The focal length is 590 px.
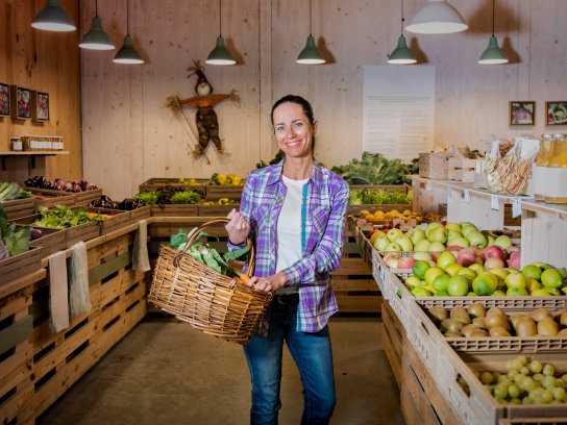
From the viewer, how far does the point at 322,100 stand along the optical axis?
24.9 feet

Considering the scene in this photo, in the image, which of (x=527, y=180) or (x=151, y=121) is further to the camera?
(x=151, y=121)

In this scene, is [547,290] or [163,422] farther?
[163,422]

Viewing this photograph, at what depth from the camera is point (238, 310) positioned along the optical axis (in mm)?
1984

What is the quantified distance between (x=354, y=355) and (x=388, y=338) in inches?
18.2

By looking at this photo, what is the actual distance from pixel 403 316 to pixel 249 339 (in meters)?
0.83

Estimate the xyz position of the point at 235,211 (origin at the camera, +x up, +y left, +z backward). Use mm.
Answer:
(2, 185, -2238)

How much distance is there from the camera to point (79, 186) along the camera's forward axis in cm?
582

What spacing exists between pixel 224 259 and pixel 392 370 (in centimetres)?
233

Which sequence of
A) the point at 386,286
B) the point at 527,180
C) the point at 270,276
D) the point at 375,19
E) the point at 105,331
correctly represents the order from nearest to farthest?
the point at 270,276 < the point at 527,180 < the point at 386,286 < the point at 105,331 < the point at 375,19

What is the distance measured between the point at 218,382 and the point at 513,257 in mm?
2117

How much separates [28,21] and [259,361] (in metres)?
5.23

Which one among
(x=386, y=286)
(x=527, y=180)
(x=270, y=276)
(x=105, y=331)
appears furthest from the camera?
(x=105, y=331)

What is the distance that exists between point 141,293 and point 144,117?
2985mm

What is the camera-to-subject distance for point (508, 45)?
7.59 meters

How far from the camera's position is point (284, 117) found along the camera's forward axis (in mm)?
2375

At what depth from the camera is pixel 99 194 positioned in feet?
19.9

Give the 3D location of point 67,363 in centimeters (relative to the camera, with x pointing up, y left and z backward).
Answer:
(-98, 141, -383)

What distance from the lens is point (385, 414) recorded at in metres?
3.51

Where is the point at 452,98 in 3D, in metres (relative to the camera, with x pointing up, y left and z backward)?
(1.50, -2.22, -7.64)

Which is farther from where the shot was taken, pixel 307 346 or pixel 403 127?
pixel 403 127

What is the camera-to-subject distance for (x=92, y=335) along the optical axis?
13.8ft

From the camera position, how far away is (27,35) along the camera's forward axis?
6094mm
